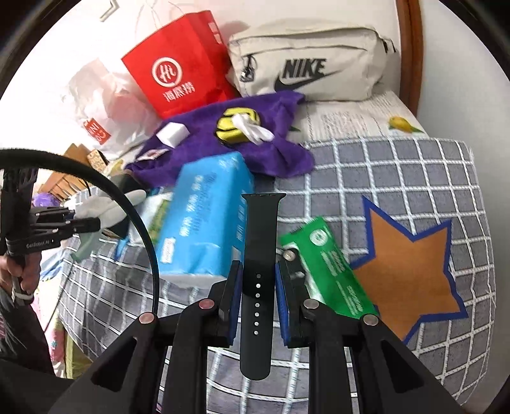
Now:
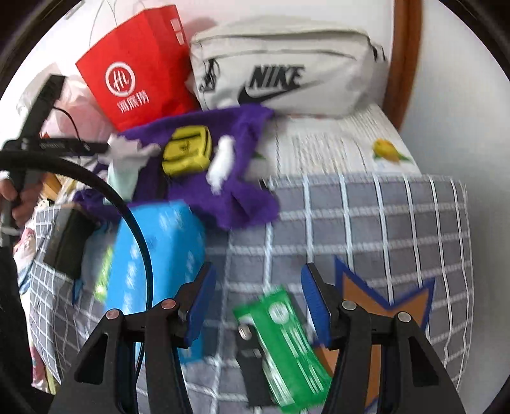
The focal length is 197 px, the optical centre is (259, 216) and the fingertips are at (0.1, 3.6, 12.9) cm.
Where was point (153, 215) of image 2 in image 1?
[212, 161]
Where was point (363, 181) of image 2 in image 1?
[379, 140]
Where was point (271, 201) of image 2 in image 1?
[307, 155]
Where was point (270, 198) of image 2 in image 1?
[307, 153]
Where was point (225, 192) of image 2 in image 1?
[272, 146]
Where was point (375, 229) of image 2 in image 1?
[393, 177]
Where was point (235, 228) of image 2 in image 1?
[279, 176]
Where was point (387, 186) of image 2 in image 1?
[400, 143]
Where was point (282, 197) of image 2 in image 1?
[316, 154]
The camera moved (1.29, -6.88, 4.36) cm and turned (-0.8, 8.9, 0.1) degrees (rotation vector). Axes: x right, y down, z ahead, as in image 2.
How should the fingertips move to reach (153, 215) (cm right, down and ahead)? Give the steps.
Match in image 1: (212, 161)
Lens distortion: large, but it has little effect on this depth
With the camera's turn undone = (212, 161) rotated by (0.8, -8.9, -0.1) degrees = (178, 155)
Shift in y = 155 - 215 = -60 px
Pixels from centre = 155 - 216 = -61 px
Depth = (focal length * move down - pixels from centre * move ahead) / shift = (197 * (-6.88) - (-61) * 4.36) / (-60) = (-1355.36 - (-265.96)) / (-60) = -1089.4 / (-60) = 18.2 cm
Right of the camera: about -10.9 cm
Down from the camera: about -0.2 cm
Offset = (right, down, depth) - fingertips = (-10.9, -0.2, 18.2) - (0.1, 3.6, 12.9) = (-11.0, -3.8, 5.3) cm
Between the fingers? no
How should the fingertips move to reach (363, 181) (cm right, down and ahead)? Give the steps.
Match in image 1: (379, 140)
Lens distortion: too large to triangulate
Depth: about 20.2 cm
Right of the camera: about 12.0 cm
Down from the camera: about -4.0 cm
Offset = (right, down, depth) - fingertips = (12.0, -4.0, 20.2) - (0.1, 3.6, 12.9) = (11.9, -7.6, 7.3) cm
Between the fingers? no
